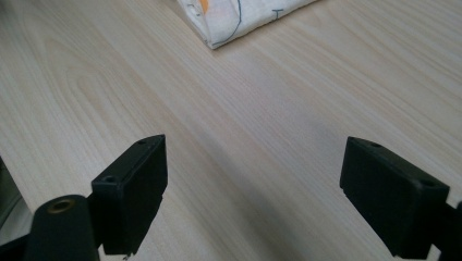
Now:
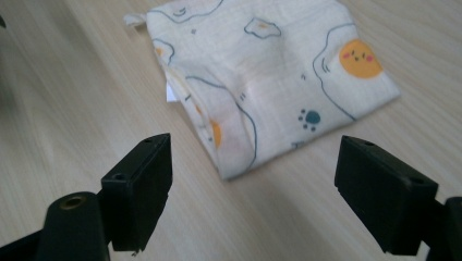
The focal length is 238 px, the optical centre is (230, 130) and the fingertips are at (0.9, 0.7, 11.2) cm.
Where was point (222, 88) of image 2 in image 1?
out of view
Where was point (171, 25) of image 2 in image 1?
out of view
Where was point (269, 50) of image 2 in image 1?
out of view
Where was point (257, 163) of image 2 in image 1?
[243, 28]
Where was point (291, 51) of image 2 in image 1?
out of view
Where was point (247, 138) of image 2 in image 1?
[232, 5]
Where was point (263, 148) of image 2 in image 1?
[246, 13]
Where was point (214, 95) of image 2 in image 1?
out of view
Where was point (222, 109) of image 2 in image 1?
out of view
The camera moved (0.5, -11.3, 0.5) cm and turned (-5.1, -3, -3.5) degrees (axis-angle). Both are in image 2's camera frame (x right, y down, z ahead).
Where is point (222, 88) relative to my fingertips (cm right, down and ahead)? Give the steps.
Match in image 1: out of view, so can't triangulate
Estimated depth ≈ 16.7 cm
Right of the camera = (x - centre x) × depth / focal length = (222 - 230) × 16.7 / 238 = -0.6 cm
Down from the camera = (y - centre y) × depth / focal length = (88 - 130) × 16.7 / 238 = -2.9 cm
From the fingertips = (right, down, depth) - fingertips = (-0.6, -2.9, 16.7) - (0.9, 0.7, 11.2) = (-1.5, -3.6, 5.5) cm
Between the fingers? no
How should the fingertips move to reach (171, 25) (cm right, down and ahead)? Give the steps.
Match in image 1: out of view, so can't triangulate
Estimated depth ≈ 18.8 cm
Right of the camera = (x - centre x) × depth / focal length = (171 - 230) × 18.8 / 238 = -4.7 cm
Down from the camera = (y - centre y) × depth / focal length = (25 - 130) × 18.8 / 238 = -8.3 cm
From the fingertips = (right, down, depth) - fingertips = (-4.7, -8.3, 18.8) - (0.9, 0.7, 11.2) = (-5.6, -9.0, 7.6) cm
Between the fingers? no
